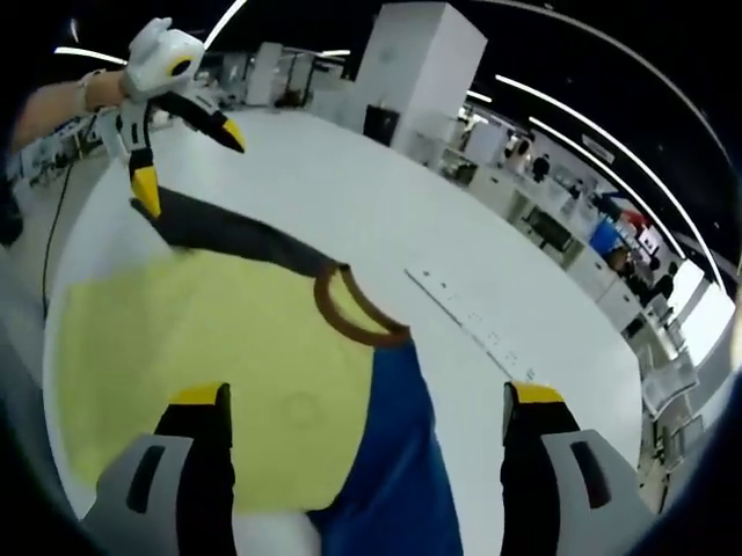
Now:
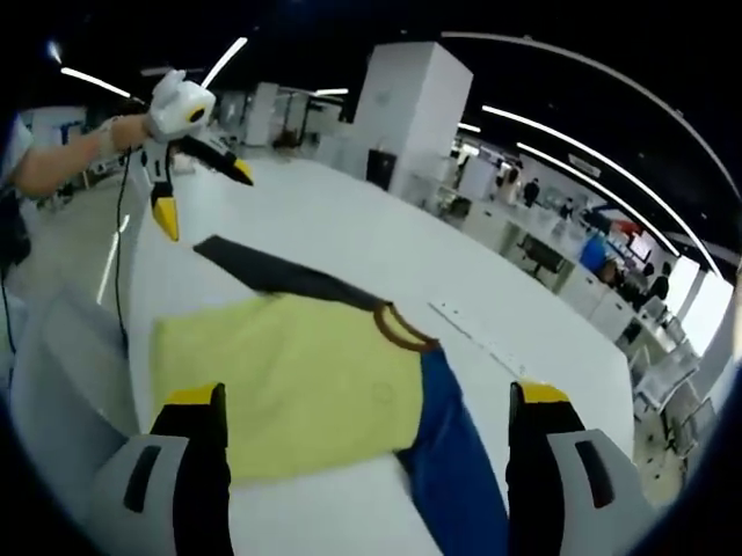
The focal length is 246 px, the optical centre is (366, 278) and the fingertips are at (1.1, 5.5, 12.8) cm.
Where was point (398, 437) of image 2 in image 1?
[314, 487]
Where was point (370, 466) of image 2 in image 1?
[261, 527]
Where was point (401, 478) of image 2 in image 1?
[308, 546]
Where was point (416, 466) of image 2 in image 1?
[333, 532]
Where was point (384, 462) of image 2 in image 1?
[283, 526]
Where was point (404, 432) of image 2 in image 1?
[325, 481]
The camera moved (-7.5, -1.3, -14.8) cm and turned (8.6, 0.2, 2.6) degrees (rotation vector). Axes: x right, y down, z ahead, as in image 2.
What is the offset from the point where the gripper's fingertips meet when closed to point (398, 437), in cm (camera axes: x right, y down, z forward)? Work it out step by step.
Match in image 1: (314, 487)
Lens distortion: too large to triangulate
Depth: about 25.8 cm
Right of the camera: about 3.9 cm
Down from the camera: about 19.8 cm
Offset = (right, down, depth) - fingertips = (3.9, 19.8, 25.8) - (1.1, 5.5, 12.8) = (2.8, 14.3, 13.0) cm
Would closing now pinch that exact spot? no
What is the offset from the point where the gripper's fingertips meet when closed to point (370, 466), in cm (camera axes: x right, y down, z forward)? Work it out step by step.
Match in image 1: (261, 527)
Lens distortion: too large to triangulate
Depth: about 22.3 cm
Right of the camera: about 0.5 cm
Down from the camera: about 21.7 cm
Offset = (right, down, depth) - fingertips = (0.5, 21.7, 22.3) - (1.1, 5.5, 12.8) = (-0.6, 16.2, 9.5) cm
Would closing now pinch that exact spot? no
